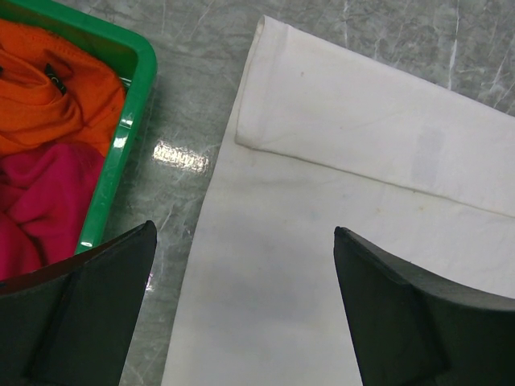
To place the cloth at [387, 156] at the crate at [125, 51], the robot would have to move it horizontally to the left in the image.
Vertical direction in the photo, the cloth at [387, 156] to the crate at [125, 51]: up.
